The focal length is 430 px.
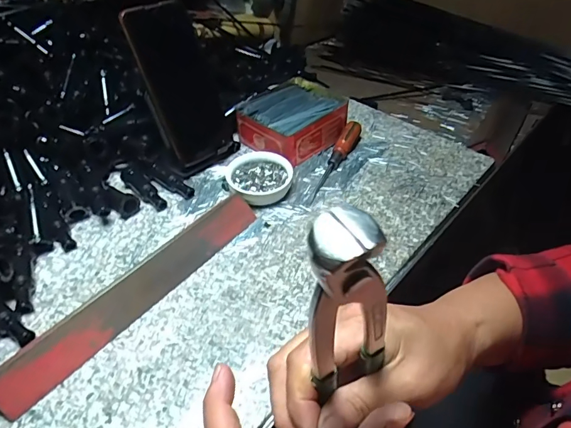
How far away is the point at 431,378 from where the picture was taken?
22.2cm

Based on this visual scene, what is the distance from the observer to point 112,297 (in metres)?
0.380

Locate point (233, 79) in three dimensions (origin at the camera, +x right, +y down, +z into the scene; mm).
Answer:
(-72, -189, 609)

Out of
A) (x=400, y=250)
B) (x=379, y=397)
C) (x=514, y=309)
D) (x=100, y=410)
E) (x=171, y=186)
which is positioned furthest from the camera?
(x=171, y=186)

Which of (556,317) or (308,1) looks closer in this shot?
(556,317)

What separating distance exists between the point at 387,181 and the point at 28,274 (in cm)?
38.7

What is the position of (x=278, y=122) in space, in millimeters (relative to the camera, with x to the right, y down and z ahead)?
(-8, -116, 549)

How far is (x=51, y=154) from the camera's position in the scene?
1.660 feet

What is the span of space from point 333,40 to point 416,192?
0.535 metres

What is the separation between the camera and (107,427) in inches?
12.57

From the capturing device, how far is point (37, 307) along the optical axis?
0.399 metres

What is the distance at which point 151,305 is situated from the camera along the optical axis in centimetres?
39.5

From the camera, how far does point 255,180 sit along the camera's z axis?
1.650ft

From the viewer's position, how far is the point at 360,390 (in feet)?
0.722

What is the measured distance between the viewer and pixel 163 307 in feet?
1.293

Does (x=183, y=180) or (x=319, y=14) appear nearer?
(x=183, y=180)

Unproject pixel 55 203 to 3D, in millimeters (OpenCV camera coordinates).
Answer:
(-243, -11, 476)

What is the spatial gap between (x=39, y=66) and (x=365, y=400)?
54.9 centimetres

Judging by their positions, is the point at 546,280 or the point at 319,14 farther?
the point at 319,14

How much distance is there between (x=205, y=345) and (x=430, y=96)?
57.4cm

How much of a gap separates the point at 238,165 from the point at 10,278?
245 mm

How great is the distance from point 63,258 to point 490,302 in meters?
0.391

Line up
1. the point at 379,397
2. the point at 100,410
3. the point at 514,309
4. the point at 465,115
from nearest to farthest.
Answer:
the point at 379,397 → the point at 514,309 → the point at 100,410 → the point at 465,115
